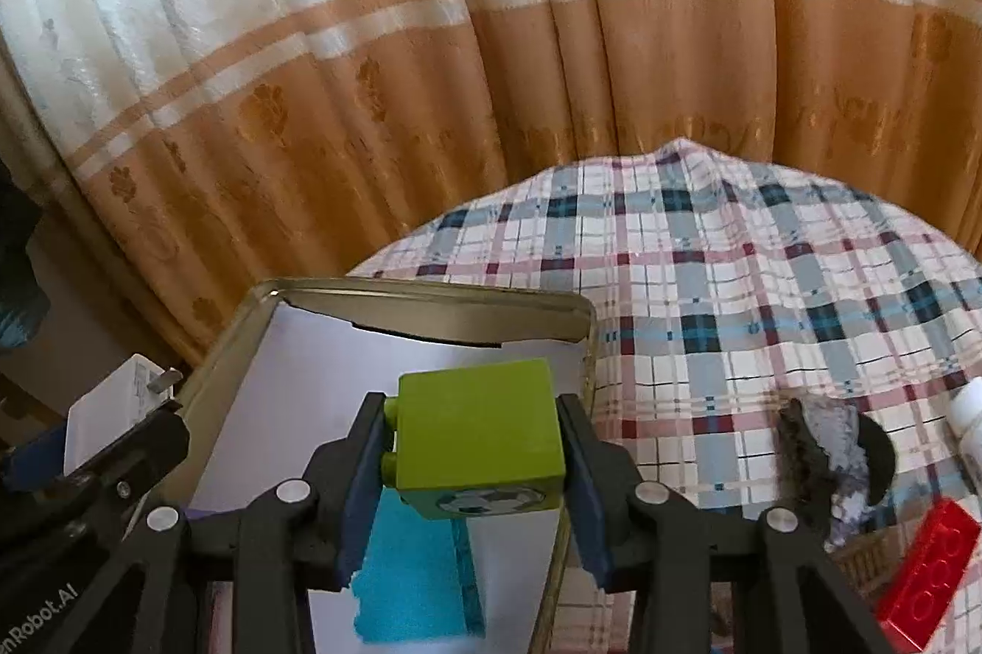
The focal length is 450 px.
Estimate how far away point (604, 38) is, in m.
0.396
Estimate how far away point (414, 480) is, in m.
0.093
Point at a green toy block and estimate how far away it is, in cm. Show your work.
Pixel: (482, 429)
Opposite edges: (390, 451), (561, 432)
Apparent span = sqrt((561 - 390)^2 + (451 - 432)^2) = 172 px
Actual span ≈ 3.9 cm
Distance from the camera = focal length * actual span / apparent span = 450 * 3.9 / 172 = 10.2 cm
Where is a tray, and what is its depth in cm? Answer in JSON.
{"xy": [434, 292], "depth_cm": 22.7}
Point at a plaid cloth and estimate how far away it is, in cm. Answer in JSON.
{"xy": [758, 281], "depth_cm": 21.9}
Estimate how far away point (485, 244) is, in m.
0.301
